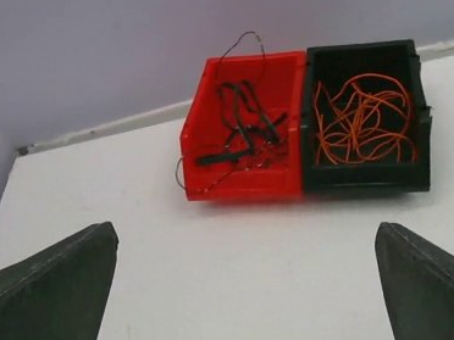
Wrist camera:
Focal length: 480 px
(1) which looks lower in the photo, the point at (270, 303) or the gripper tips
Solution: the point at (270, 303)
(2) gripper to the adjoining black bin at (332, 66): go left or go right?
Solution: right
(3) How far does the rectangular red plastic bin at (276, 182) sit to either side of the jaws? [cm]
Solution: right by 1.8 centimeters
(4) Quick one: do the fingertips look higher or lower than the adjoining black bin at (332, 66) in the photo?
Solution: lower
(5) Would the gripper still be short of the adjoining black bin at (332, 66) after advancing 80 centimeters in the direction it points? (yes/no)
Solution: no
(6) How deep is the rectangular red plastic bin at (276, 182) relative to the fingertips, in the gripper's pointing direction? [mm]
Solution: approximately 210 millimeters
